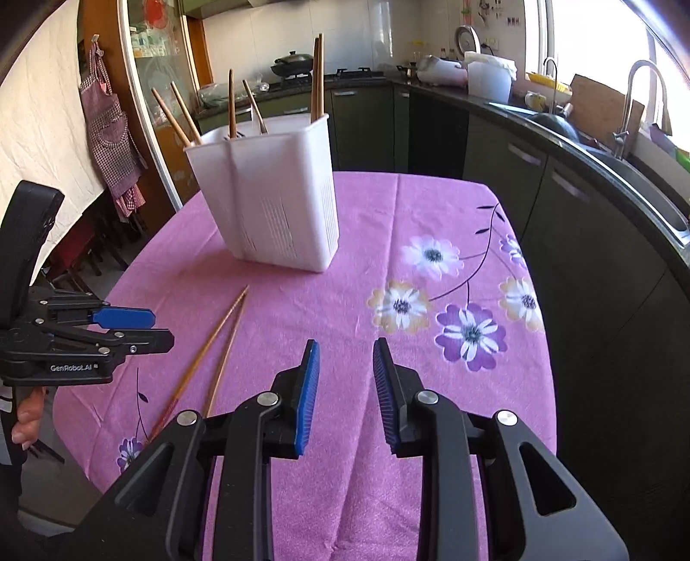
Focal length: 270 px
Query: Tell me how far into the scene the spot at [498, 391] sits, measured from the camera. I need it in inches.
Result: about 7.1 in
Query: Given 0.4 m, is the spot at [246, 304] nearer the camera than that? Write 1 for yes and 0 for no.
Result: 1
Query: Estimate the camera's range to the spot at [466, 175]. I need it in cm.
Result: about 89.3 cm
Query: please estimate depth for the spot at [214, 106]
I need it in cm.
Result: about 131.0 cm
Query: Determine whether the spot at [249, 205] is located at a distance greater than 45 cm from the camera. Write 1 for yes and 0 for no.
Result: 0
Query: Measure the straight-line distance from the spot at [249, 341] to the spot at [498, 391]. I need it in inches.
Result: about 9.0 in
